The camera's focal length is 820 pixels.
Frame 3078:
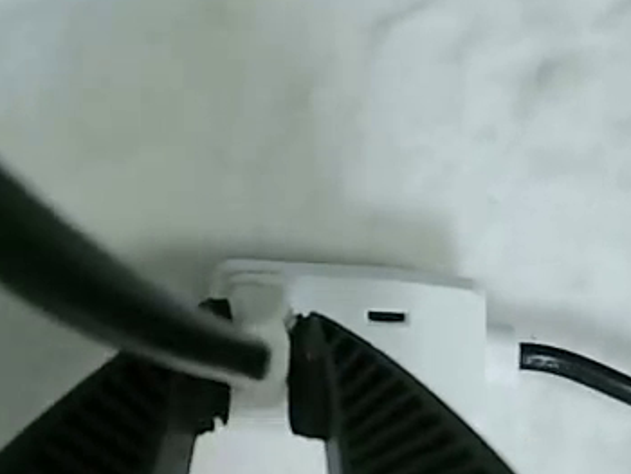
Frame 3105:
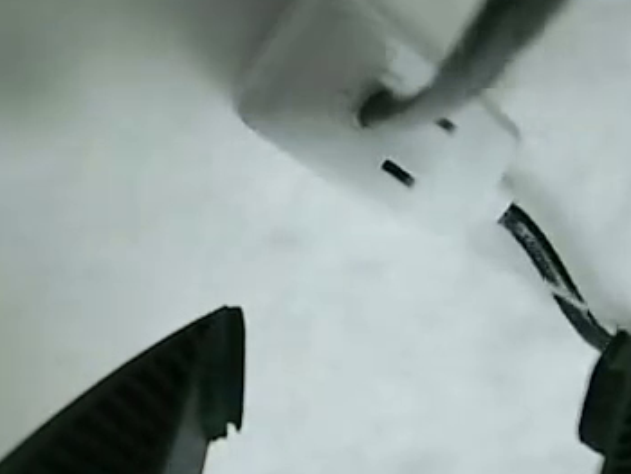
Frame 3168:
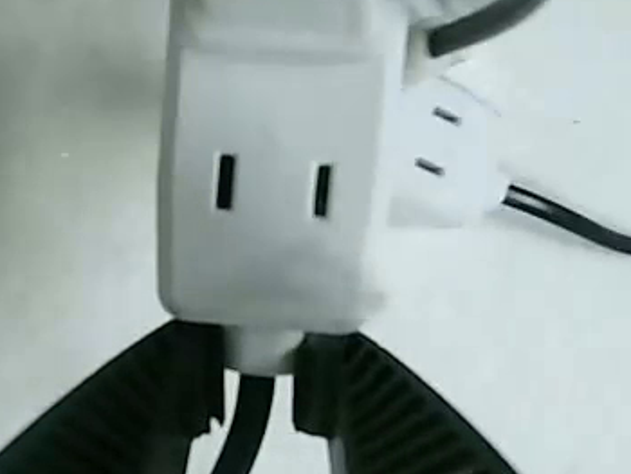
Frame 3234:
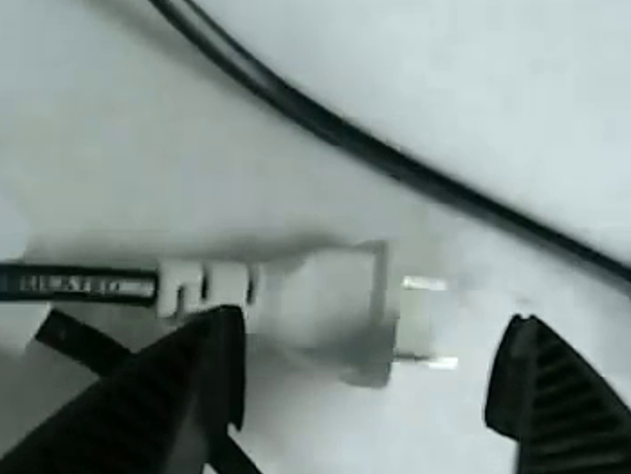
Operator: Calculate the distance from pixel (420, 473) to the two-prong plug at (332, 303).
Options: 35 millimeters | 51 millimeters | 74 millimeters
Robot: 35 millimeters
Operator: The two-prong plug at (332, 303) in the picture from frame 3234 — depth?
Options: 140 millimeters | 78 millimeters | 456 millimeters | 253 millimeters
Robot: 140 millimeters
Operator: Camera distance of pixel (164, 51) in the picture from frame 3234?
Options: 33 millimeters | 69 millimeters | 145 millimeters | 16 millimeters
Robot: 145 millimeters
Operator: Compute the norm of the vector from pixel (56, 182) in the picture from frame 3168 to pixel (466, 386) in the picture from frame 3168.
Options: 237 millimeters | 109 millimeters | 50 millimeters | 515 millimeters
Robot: 109 millimeters
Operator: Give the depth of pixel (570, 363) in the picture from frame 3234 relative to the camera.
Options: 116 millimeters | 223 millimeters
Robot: 116 millimeters
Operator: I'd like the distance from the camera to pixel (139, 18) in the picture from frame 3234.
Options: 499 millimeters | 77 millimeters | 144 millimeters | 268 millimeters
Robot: 144 millimeters
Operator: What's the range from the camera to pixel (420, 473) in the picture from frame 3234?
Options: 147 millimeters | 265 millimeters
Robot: 147 millimeters
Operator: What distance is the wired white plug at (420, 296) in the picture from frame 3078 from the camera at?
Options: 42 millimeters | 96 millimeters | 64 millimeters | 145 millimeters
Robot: 145 millimeters
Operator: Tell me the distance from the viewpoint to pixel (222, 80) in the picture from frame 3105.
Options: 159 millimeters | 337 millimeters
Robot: 159 millimeters
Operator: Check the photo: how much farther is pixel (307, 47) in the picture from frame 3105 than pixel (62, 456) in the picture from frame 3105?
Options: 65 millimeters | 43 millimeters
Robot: 65 millimeters
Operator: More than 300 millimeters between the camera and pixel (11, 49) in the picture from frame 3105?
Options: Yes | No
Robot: No
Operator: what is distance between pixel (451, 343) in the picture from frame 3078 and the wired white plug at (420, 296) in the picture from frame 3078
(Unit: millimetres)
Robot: 10 millimeters
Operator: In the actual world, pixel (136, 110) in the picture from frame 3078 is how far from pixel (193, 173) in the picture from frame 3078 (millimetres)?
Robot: 15 millimeters
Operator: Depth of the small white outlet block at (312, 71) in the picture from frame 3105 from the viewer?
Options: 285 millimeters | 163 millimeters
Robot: 163 millimeters
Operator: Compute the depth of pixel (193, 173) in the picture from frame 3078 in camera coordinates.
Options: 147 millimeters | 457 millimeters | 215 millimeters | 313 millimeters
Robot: 147 millimeters
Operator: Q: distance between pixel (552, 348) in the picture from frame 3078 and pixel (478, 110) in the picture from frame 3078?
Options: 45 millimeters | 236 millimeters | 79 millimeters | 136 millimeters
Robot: 45 millimeters
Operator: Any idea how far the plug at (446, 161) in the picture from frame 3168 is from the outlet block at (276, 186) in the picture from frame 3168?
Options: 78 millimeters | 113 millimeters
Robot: 78 millimeters
